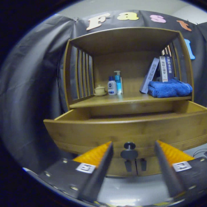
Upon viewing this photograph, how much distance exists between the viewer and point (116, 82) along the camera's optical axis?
1.998 feet

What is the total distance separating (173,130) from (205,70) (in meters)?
1.01

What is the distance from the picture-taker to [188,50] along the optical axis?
473mm

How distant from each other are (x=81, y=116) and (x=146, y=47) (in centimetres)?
64.5

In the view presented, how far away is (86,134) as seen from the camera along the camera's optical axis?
0.22 meters

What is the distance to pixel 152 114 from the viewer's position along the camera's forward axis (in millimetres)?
424

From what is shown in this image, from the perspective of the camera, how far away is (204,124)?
0.408 ft

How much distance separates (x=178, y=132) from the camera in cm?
15.1

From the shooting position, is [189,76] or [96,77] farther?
[96,77]

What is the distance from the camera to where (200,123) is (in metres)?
0.13

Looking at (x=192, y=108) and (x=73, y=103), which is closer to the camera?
(x=192, y=108)

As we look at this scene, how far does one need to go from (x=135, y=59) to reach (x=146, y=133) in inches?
25.46

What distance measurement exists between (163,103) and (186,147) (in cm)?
30.9

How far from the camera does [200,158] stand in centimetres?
3.6

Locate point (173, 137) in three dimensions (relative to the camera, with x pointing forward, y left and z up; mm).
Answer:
(158, -152, -91)

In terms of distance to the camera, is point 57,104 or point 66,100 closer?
point 66,100

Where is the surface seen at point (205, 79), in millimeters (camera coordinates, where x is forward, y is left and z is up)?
(491, -995, 326)
